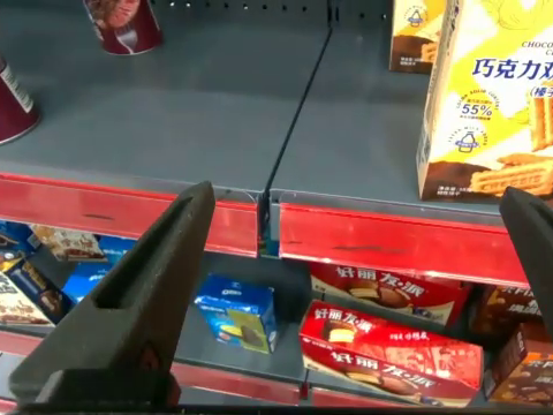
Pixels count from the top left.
### Working left-to-right across the frame, which of the blue pack located at (234, 303) and the red pack located at (413, 363) gets handled last, the red pack located at (413, 363) or the blue pack located at (234, 303)?
A: the red pack
B: the blue pack
A: the red pack

### Suppose you trimmed away the right half of the picture. Would most of the red pack located at (413, 363) remain?
A: yes
B: no
B: no

